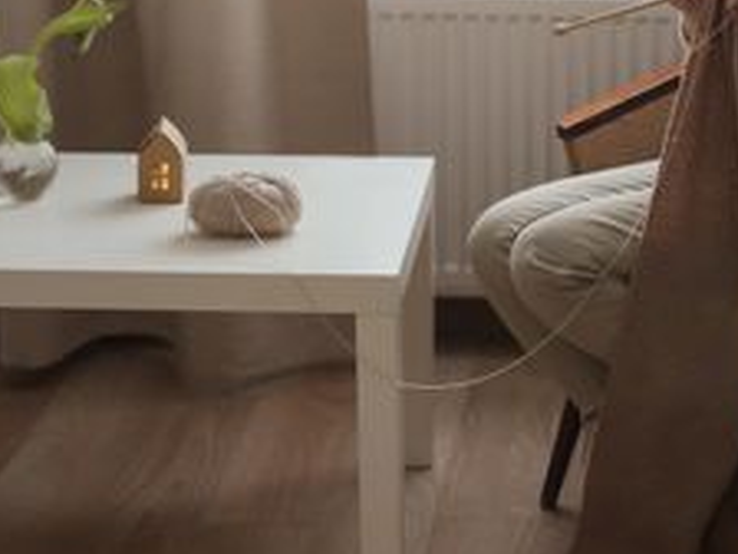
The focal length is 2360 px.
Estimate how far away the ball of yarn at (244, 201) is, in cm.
262.7
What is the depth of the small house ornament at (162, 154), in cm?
277.0
